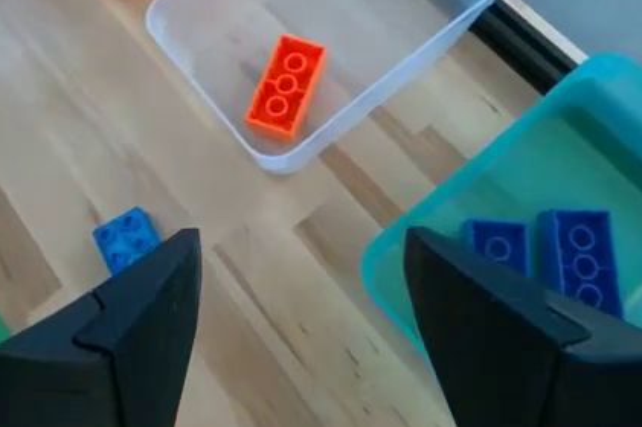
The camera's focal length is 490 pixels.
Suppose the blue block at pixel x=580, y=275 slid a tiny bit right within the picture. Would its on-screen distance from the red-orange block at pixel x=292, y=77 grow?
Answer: yes
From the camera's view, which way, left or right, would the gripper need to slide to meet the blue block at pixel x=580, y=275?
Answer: right
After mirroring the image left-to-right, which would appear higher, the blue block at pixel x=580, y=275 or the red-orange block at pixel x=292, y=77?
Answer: the red-orange block
